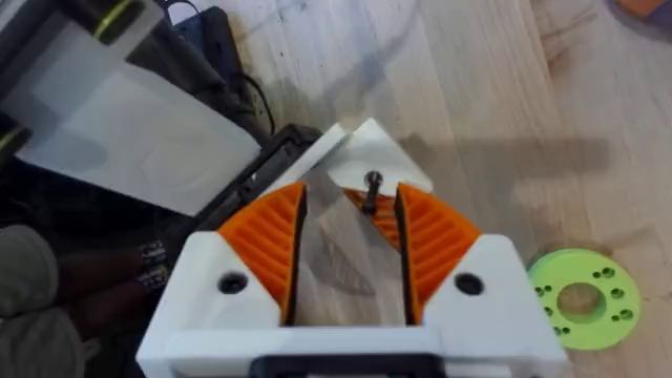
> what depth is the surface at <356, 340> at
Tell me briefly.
About 9.3 centimeters from the camera.
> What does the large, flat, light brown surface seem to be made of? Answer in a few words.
Light-coloured wood
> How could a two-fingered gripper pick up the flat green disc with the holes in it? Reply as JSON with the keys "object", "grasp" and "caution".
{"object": "green disc with holes", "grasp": "close the fingers on opposite sides of the outer rim, or pinch the ring with one finger in the centre hole", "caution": "come down low, as the part is flat, and avoid hitting the surface beneath"}
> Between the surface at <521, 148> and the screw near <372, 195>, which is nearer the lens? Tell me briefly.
the screw near <372, 195>
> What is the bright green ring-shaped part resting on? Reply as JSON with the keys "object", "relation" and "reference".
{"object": "green ring-shaped part", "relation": "on", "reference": "tabletop"}
